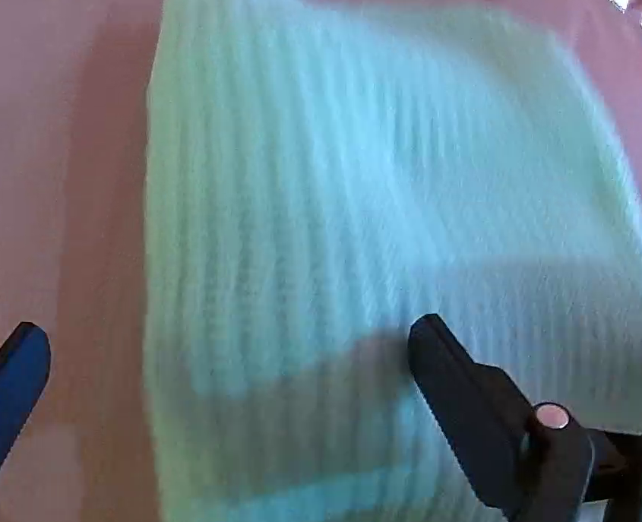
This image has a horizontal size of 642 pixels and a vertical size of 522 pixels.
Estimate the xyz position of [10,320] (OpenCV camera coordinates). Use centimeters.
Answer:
(-10.5, 2.4, 13.6)

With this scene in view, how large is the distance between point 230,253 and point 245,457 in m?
0.050

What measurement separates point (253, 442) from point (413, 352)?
44 millimetres

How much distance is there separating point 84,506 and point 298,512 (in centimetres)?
7.5

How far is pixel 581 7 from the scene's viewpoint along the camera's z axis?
406mm

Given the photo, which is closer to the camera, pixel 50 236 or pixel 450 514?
pixel 450 514

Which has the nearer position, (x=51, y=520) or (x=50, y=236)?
(x=51, y=520)

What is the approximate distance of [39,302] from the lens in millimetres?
143

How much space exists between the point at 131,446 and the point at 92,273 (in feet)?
0.209

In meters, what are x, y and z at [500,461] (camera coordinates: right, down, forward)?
(0.034, 0.037, 0.076)

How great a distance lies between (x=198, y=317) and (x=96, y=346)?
0.062 m

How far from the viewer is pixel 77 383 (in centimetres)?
14.0

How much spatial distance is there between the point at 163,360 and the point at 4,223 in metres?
0.099

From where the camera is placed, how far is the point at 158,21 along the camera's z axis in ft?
0.720

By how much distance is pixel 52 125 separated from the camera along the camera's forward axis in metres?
0.174

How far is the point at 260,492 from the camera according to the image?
10.5 cm

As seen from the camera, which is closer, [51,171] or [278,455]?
[278,455]

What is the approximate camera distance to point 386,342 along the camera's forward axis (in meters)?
0.116

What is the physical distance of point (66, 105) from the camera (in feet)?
0.592

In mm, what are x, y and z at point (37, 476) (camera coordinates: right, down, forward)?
(-89, 76, 125)

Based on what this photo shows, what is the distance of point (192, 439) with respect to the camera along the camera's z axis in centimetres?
10.5
